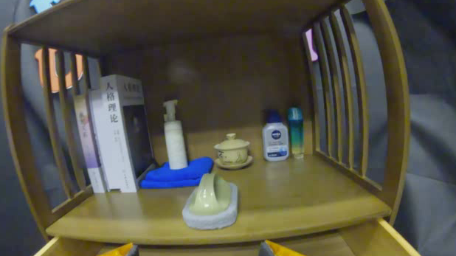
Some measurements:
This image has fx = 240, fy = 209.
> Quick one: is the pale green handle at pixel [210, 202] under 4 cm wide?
Nope
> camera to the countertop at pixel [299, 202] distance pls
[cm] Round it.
33 cm
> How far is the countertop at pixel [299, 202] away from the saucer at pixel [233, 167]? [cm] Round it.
22 cm
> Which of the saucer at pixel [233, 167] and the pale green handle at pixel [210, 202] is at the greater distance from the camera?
The saucer
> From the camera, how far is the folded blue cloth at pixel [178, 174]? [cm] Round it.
48 cm
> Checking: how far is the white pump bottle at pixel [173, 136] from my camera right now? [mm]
559 mm
